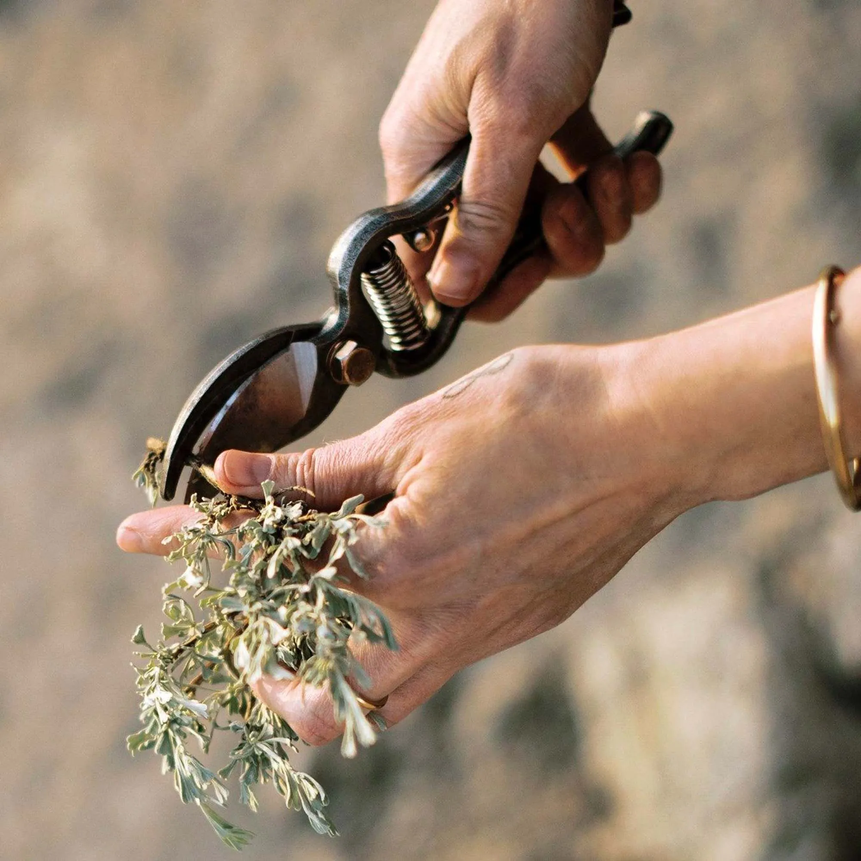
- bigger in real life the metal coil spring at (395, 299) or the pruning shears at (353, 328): the pruning shears
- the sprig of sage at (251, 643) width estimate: 3 inches
